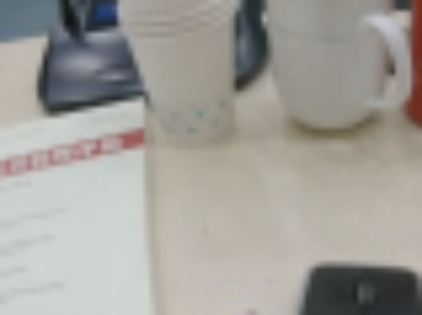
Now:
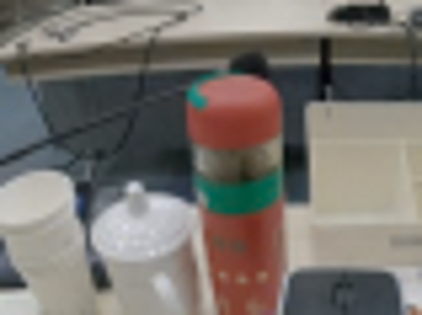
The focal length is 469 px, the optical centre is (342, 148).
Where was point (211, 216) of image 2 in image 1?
out of view
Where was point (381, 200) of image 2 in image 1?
out of view
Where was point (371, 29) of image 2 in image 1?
out of view
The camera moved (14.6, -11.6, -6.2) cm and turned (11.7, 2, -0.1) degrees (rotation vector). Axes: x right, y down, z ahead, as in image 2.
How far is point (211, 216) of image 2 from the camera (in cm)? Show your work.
Same point in image 1: out of view, so can't triangulate
Depth: about 32.3 cm
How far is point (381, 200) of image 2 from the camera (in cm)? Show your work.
Same point in image 1: out of view, so can't triangulate
Depth: about 49.7 cm
